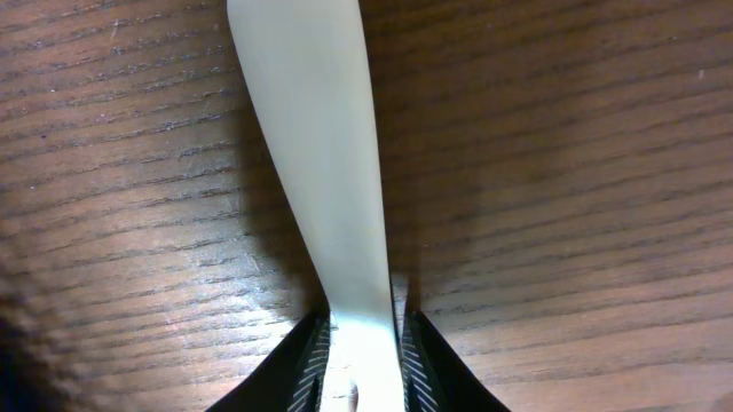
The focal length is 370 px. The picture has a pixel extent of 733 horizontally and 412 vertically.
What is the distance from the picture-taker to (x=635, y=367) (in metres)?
0.10

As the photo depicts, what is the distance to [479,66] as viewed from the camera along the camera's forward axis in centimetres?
7.0

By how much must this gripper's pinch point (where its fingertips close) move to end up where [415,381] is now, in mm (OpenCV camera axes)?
(12, 5, -11)

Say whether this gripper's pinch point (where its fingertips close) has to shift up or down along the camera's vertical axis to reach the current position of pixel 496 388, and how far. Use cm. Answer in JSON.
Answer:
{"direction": "down", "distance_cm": 1.7}

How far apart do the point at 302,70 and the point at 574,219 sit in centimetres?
6.7

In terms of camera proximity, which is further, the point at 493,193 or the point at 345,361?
the point at 345,361

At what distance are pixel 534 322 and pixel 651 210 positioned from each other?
0.04 m

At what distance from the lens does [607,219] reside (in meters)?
0.08

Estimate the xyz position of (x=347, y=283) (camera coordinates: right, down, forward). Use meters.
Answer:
(-0.004, 0.019, 0.090)

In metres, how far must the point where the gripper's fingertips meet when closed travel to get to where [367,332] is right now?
0.002

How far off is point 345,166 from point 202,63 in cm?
3.4

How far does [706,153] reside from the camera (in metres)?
0.08

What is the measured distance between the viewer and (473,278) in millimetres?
90

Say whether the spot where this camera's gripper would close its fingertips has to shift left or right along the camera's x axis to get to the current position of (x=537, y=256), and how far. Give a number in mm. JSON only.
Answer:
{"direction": "right", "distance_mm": 41}

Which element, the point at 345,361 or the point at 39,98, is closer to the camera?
the point at 39,98

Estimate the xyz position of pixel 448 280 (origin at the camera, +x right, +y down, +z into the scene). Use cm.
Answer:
(2.1, 1.9, 9.0)

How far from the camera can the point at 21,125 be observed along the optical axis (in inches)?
3.00

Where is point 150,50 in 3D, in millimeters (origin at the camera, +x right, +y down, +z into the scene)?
(-40, -29, 70)

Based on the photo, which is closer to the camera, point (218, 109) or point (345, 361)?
point (218, 109)

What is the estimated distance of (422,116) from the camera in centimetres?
7.4

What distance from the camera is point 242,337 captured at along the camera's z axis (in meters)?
0.10

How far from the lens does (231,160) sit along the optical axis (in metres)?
0.08

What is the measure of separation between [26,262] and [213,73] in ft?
0.22

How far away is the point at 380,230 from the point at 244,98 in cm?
4.0

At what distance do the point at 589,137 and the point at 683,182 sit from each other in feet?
0.08
